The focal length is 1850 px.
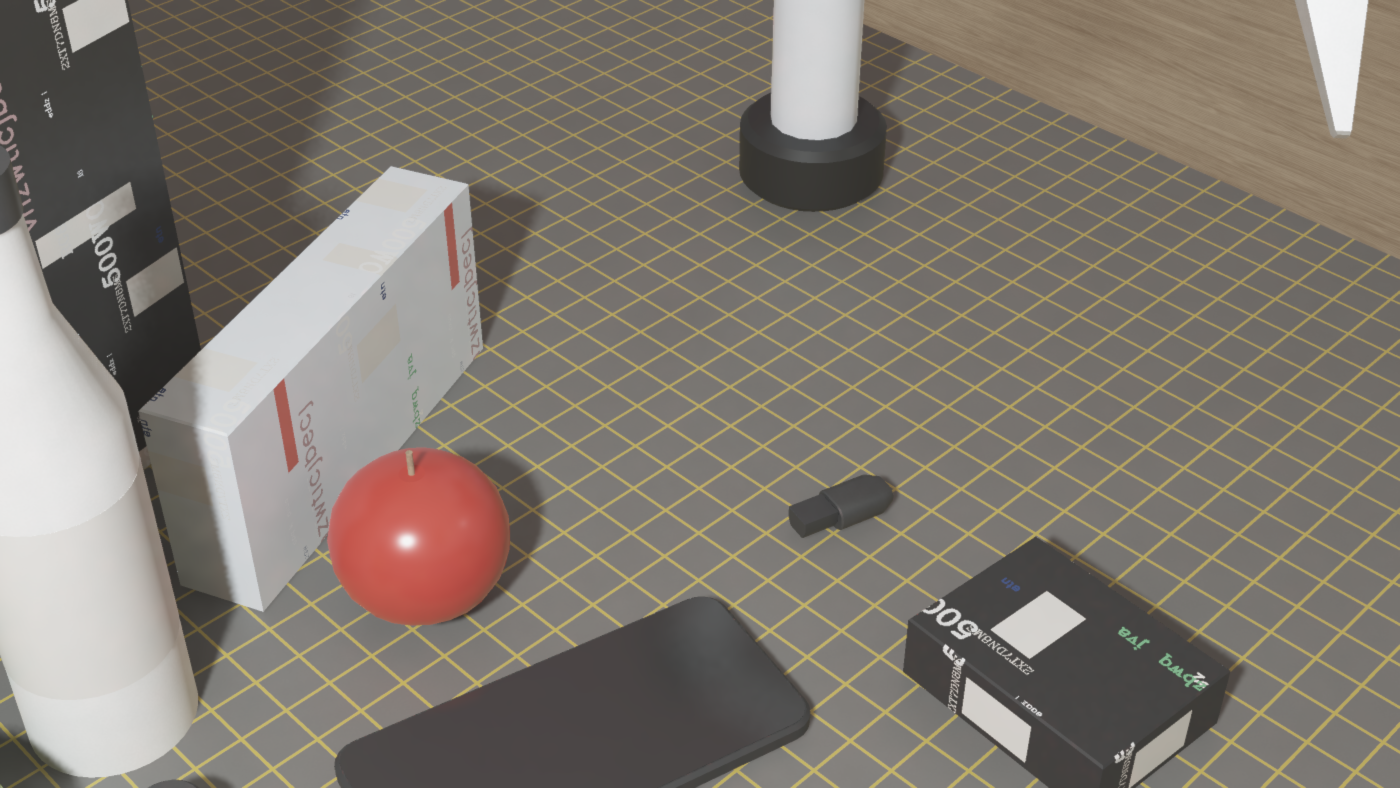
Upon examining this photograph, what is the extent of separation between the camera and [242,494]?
67.5 cm

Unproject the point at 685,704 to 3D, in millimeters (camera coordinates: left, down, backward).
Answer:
(5, 112, -664)

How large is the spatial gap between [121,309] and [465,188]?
0.493 ft

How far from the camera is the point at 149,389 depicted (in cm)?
76.2

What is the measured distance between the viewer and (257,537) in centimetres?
69.3

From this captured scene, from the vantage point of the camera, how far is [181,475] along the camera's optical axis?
680mm

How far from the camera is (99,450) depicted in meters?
0.574

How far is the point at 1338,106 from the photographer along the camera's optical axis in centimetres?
58.5

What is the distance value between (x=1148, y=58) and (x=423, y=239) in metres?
2.420

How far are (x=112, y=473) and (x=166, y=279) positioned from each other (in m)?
0.184

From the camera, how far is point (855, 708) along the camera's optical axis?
674 millimetres

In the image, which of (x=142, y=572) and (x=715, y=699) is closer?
(x=142, y=572)

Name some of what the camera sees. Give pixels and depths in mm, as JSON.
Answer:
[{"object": "box", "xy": [1064, 672], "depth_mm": 648}]

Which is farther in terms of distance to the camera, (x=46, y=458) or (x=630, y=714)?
(x=630, y=714)

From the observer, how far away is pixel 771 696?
0.667 metres

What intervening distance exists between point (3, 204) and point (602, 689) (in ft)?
0.886

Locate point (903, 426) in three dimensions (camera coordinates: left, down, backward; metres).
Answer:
(-0.088, 0.014, -0.800)
